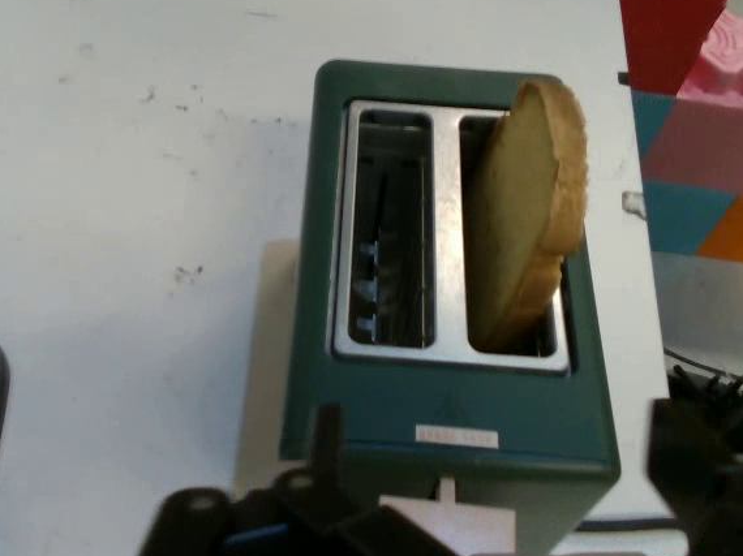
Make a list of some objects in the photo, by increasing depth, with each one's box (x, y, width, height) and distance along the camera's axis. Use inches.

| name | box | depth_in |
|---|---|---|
| bread slice | [464, 79, 124, 274] | 12.7 |
| green toaster | [280, 61, 340, 494] | 16.0 |

